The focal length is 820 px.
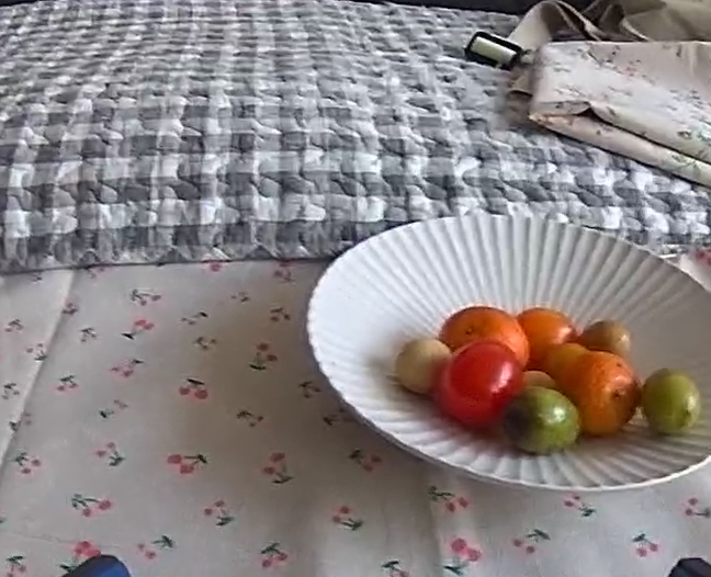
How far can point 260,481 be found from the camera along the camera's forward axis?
1.125ft

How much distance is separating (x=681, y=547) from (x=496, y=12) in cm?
72.9

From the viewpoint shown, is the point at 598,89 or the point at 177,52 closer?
the point at 598,89

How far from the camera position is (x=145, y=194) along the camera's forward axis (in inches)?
19.09

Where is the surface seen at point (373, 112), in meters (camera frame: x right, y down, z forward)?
(0.012, -0.121, 0.553)

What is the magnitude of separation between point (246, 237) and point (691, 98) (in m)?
0.396

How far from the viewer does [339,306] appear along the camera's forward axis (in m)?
0.394

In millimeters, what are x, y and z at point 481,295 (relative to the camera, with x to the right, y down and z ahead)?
(67, 3, 438)

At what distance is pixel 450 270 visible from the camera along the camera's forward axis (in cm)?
44.3

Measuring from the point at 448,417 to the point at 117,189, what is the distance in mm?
258

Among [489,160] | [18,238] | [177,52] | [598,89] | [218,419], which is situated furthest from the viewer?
[177,52]

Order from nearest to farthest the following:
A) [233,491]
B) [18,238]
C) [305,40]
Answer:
[233,491]
[18,238]
[305,40]

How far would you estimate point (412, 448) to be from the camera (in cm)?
30.5

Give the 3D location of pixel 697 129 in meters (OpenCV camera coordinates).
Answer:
(0.237, -0.116, 0.532)

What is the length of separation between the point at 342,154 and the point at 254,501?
0.250 m

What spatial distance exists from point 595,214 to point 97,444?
1.067 feet

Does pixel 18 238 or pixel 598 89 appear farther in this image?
pixel 598 89

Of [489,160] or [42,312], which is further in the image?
[489,160]

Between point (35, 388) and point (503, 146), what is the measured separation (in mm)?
327

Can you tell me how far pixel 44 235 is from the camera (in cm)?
47.4

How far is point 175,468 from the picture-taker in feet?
1.144

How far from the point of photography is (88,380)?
1.307 ft

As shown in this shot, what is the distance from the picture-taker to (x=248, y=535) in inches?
12.46
